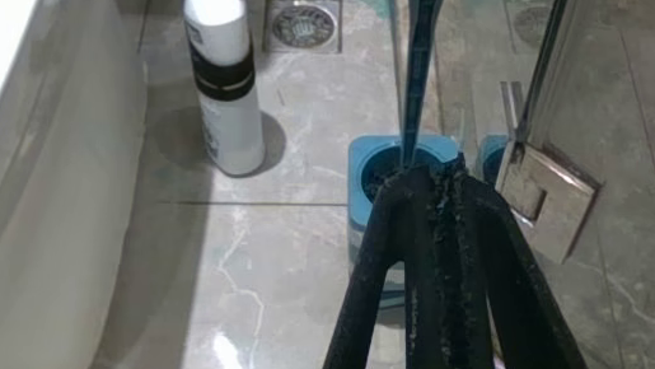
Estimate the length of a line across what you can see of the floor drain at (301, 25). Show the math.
True size ≈ 9.2 cm
Edge pixels: (267, 25), (337, 25)
Apparent size = 337 - 267 = 70 px
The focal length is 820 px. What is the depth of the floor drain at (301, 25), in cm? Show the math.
Distance = focal length * true size / apparent size = 820 * 9.2 / 70 = 107.8 cm
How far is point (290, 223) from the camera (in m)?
0.918
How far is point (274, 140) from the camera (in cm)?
97.9
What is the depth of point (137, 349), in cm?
83.2
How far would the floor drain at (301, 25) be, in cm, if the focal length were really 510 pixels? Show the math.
Distance = focal length * true size / apparent size = 510 * 9.2 / 70 = 67.0 cm
